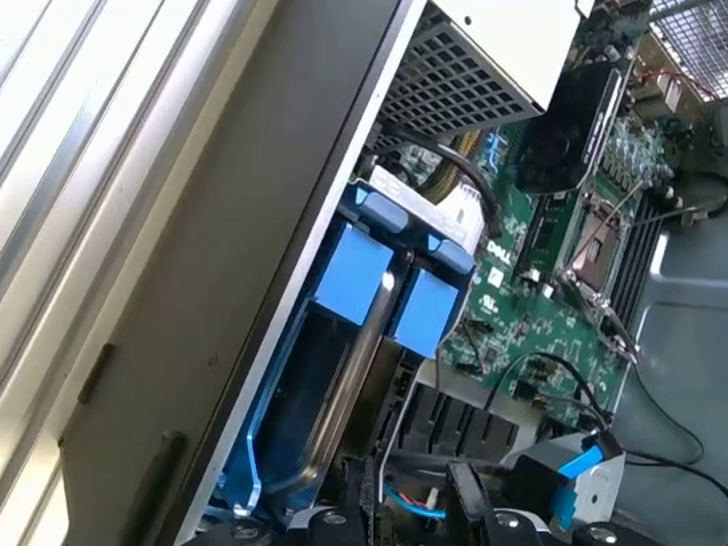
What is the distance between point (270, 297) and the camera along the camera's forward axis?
13.5 cm

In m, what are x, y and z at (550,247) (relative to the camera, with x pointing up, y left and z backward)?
(0.019, -0.137, -0.384)

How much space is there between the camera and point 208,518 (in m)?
0.164

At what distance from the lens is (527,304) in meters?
0.409

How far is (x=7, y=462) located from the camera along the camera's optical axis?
9.93 inches

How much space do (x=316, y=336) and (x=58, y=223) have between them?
0.516 feet

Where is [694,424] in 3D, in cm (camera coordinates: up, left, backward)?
(-12.2, -26.5, -41.5)

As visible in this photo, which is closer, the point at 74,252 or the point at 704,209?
the point at 74,252

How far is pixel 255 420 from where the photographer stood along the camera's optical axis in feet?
0.574

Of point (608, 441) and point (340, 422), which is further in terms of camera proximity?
point (608, 441)

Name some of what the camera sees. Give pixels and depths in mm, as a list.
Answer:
- disk (388, 293): 177 mm

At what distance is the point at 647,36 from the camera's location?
42.0 centimetres

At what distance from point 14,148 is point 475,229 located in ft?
0.880

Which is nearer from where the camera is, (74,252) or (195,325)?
(195,325)

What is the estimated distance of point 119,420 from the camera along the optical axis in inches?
7.52

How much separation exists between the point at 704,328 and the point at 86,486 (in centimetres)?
46.6

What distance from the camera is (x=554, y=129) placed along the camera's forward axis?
14.03 inches

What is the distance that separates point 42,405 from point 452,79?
0.806 ft
